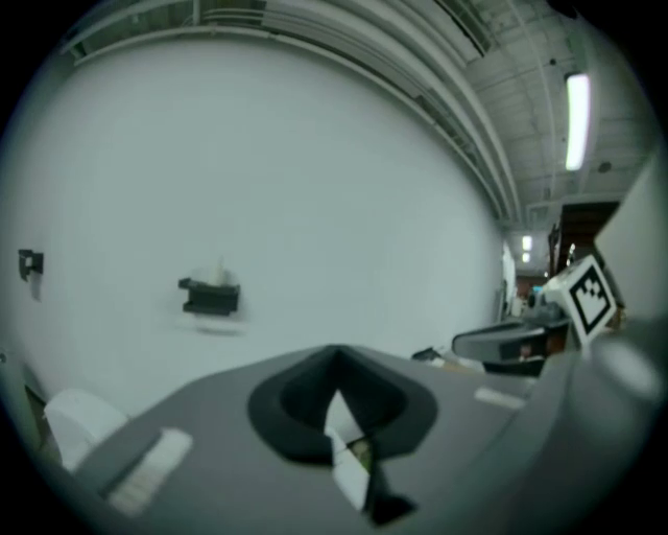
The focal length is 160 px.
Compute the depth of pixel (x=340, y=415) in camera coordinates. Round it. 67 centimeters.
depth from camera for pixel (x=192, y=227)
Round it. 39 centimeters.
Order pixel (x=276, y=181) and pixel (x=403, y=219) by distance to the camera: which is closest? Pixel (x=276, y=181).
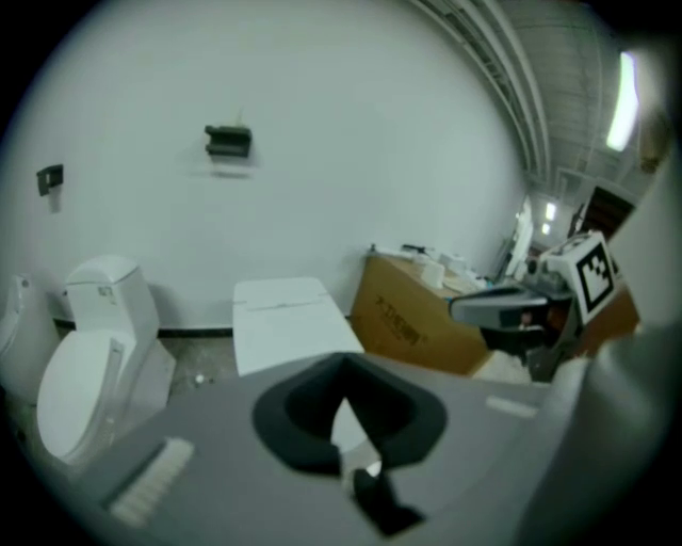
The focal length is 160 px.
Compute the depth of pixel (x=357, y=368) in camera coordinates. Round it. 9 centimeters.
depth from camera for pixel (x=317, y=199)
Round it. 72 centimeters.
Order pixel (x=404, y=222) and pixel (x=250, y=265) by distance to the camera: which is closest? Pixel (x=250, y=265).
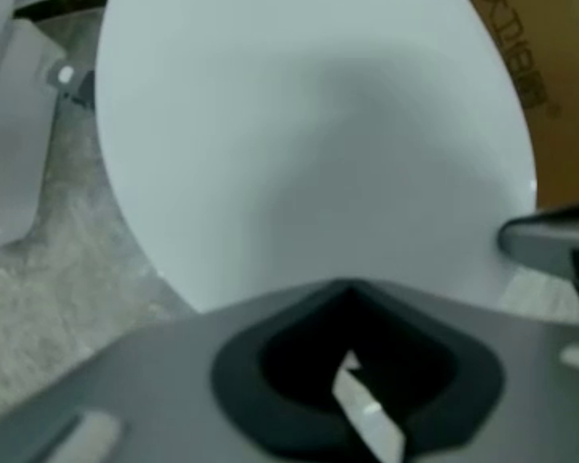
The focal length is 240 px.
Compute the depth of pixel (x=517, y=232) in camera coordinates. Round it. 11 centimeters.
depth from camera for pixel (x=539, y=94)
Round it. 28 centimeters.
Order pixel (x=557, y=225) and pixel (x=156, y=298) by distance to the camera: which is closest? Pixel (x=557, y=225).
